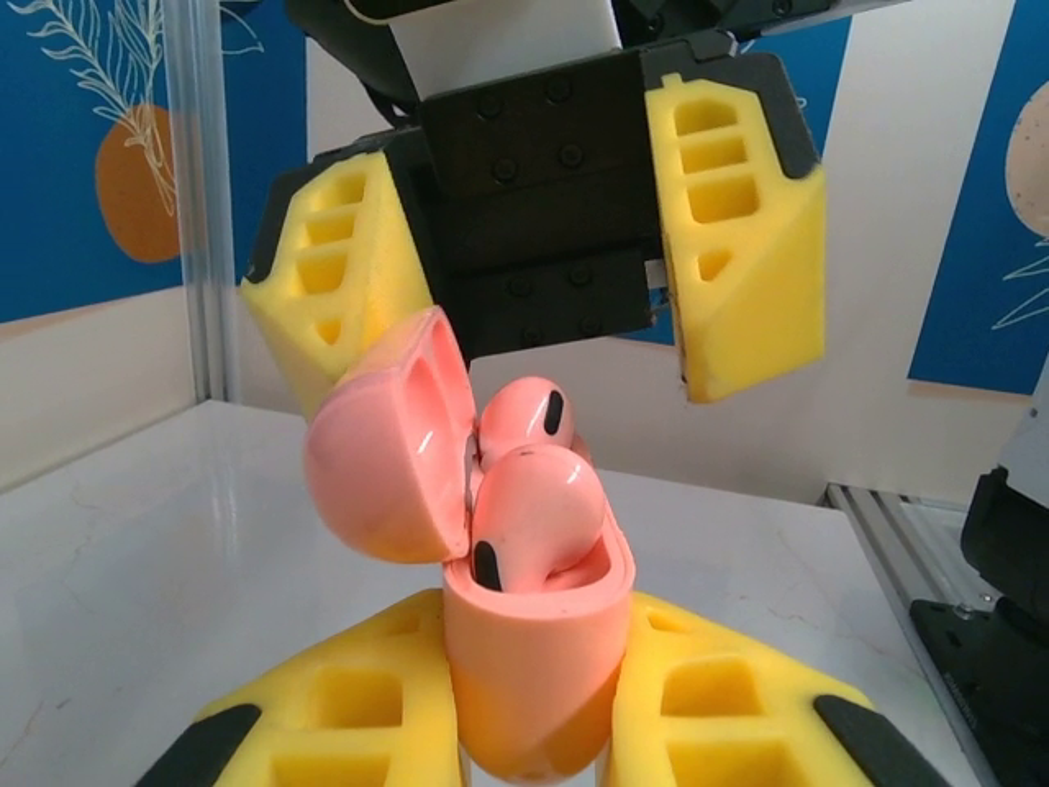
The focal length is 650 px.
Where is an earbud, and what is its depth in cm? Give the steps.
Pixel: (541, 504)
Edges: (472, 518), (603, 518)
Size in pixels = 603 - 472 = 131 px
True size: about 1.4 cm
Depth = focal length * true size / size in pixels = 650 * 1.4 / 131 = 6.9 cm
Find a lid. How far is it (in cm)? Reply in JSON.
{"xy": [390, 435], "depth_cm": 6.4}
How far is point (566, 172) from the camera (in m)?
0.15
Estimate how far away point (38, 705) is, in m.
0.34
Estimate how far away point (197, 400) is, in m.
0.79
